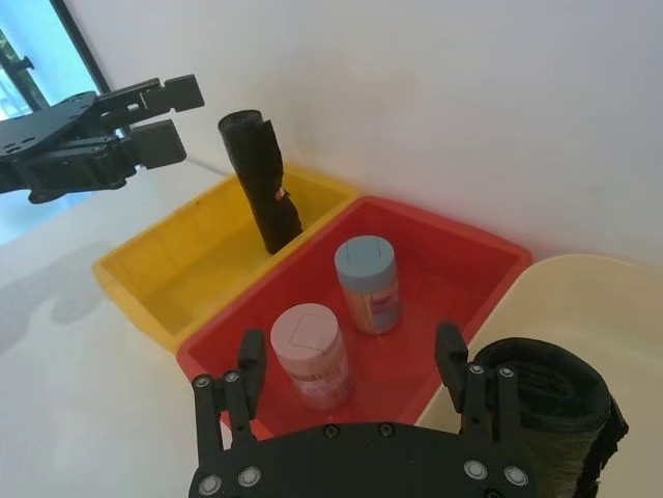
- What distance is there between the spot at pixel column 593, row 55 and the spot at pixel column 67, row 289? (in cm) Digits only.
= 58.8
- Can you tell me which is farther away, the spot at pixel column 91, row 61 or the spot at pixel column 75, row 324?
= spot at pixel column 91, row 61
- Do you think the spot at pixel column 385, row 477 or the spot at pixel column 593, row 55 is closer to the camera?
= spot at pixel column 385, row 477
